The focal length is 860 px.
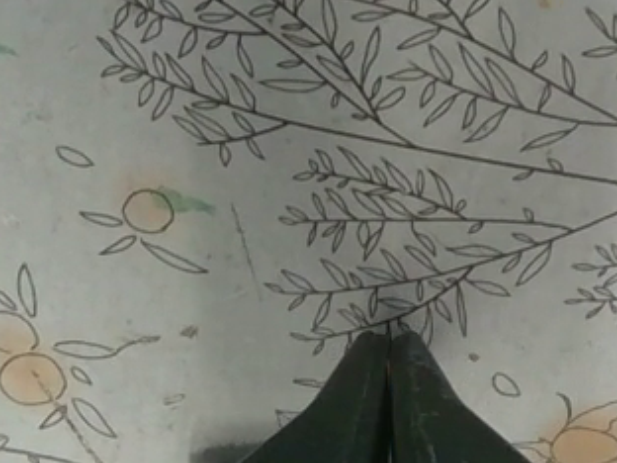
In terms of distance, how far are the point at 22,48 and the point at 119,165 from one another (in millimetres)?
23

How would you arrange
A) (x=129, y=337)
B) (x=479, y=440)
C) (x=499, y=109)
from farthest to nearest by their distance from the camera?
(x=129, y=337) > (x=499, y=109) > (x=479, y=440)

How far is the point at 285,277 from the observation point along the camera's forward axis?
0.148 meters

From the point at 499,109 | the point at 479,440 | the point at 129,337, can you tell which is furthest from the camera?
the point at 129,337

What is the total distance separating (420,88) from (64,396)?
0.087 m

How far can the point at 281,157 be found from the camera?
0.140 meters

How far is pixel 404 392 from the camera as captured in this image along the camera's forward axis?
0.116 m

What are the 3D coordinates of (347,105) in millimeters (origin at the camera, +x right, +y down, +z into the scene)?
(6, -20, 135)

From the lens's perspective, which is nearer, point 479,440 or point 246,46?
point 479,440

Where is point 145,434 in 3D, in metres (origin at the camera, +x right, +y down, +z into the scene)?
(-0.030, 0.038, 0.164)

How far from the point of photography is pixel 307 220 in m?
0.144

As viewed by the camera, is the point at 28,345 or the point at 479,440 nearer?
the point at 479,440

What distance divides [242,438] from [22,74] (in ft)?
0.245

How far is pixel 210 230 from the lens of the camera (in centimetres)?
14.6

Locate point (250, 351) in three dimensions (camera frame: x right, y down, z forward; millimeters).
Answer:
(-10, 21, 155)

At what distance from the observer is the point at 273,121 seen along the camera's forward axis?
0.138 m

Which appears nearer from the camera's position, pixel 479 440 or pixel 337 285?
pixel 479 440

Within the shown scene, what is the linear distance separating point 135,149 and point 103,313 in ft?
0.104

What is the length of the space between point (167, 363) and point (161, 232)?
0.084 ft

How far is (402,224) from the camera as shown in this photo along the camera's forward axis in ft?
0.465

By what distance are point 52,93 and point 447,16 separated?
6.3 cm

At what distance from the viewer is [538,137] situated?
0.133 m

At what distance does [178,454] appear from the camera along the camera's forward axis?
0.165 metres
